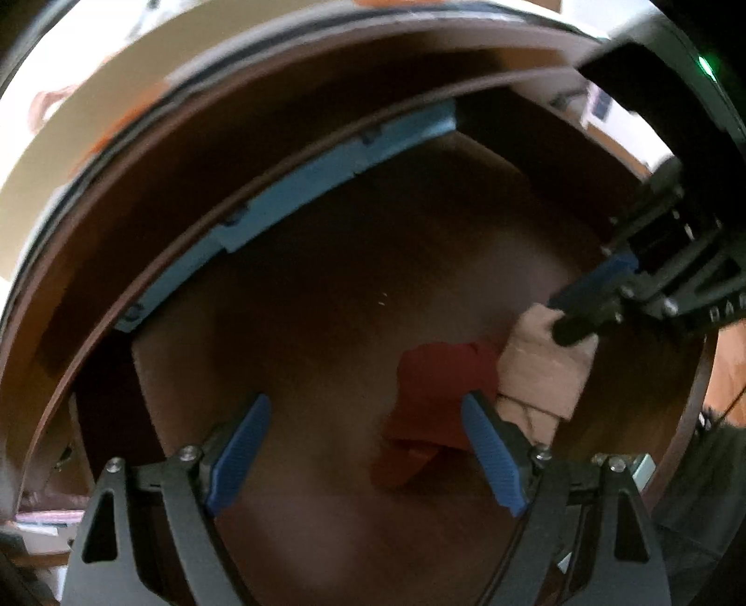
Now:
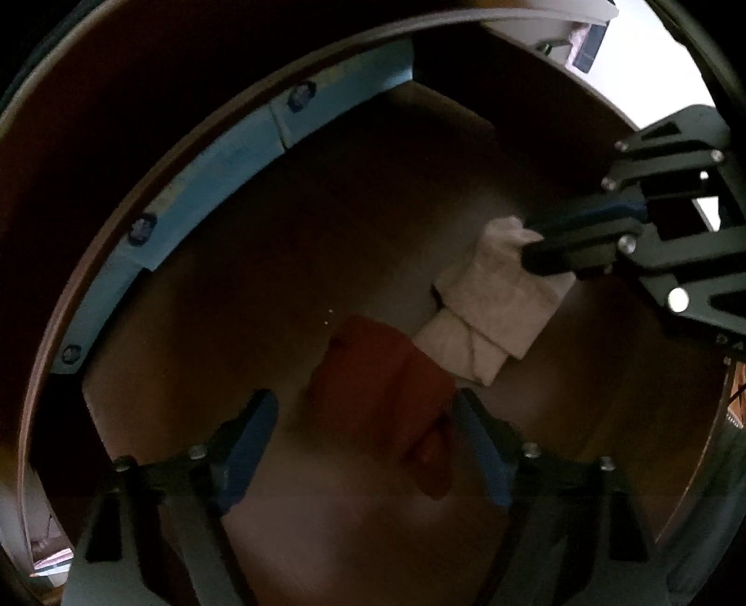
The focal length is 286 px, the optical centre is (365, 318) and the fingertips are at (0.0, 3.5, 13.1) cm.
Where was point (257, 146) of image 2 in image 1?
[333, 168]
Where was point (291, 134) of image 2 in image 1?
[360, 163]
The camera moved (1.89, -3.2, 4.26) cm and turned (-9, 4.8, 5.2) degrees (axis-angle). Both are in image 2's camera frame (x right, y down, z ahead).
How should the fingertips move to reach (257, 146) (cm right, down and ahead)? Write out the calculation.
Same point in image 1: (333, 168)
Lens distortion: too large to triangulate
Estimated depth ≈ 13.4 cm
Right of the camera ≈ -6.2 cm
Down from the camera ≈ -9.9 cm
From the fingertips = (right, down, depth) − fingertips = (-6.2, -9.9, 13.4) − (0.0, 3.5, 13.1) = (-6.2, -13.4, 0.3) cm
Between the fingers? no
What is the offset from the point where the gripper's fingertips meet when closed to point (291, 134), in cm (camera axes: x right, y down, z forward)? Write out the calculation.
Same point in image 1: (360, 163)
Lens distortion: too large to triangulate
Estimated depth ≈ 14.3 cm
Right of the camera ≈ -4.5 cm
Down from the camera ≈ -11.2 cm
From the fingertips = (right, down, depth) − fingertips = (-4.5, -11.2, 14.3) − (0.0, 3.5, 13.1) = (-4.5, -14.7, 1.2) cm
Between the fingers? no
